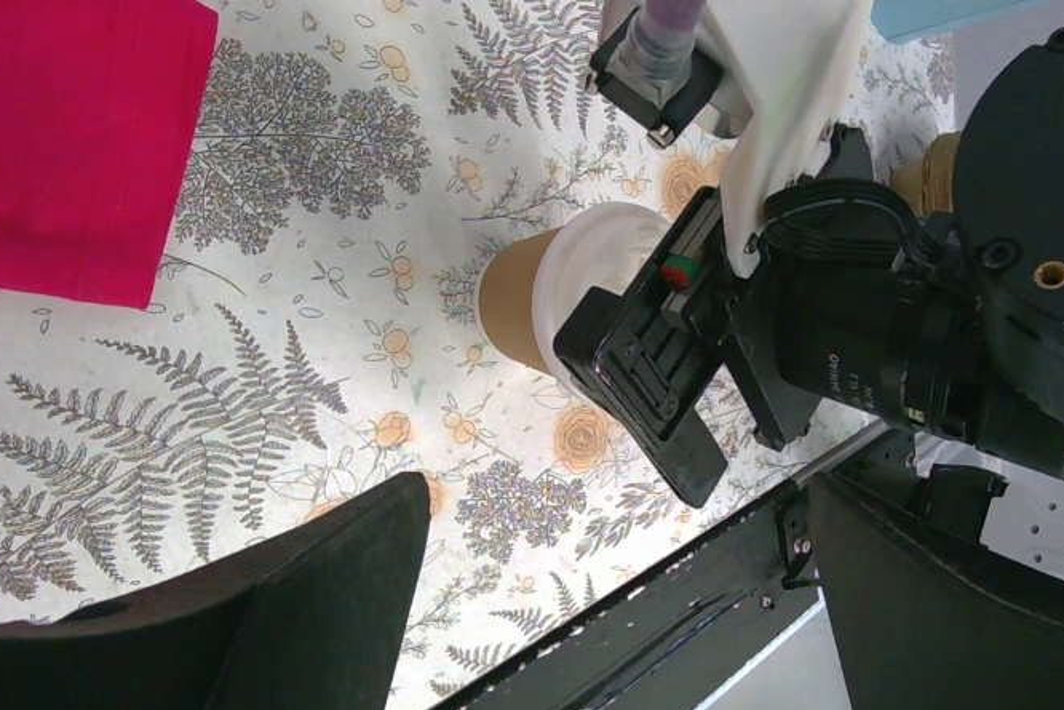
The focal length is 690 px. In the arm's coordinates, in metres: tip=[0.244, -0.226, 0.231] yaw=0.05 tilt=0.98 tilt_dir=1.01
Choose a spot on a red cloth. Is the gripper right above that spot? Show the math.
Red cloth: pixel (79, 72)
Going straight down, the gripper lands at: (316, 385)
Gap right in the picture ~ -0.077 m
Gap up in the picture ~ 0.119 m
Picture right, in the arm's axes = (cos(yaw), sin(yaw)) = (cos(0.05), sin(0.05)) = (0.999, 0.050)
Picture up, in the arm's axes = (-sin(yaw), cos(yaw)) = (-0.050, 0.999)
Move = gap right * picture right + gap up * picture up = -0.077 * (0.999, 0.050) + 0.119 * (-0.050, 0.999) = (-0.083, 0.115) m
New position = tip + move = (0.244, -0.226) + (-0.083, 0.115) = (0.161, -0.111) m
Length of the move = sqrt((-0.083)**2 + 0.115**2) = 0.142 m
Lined up (within 0.02 m)? 0.142 >= 0.02, so no
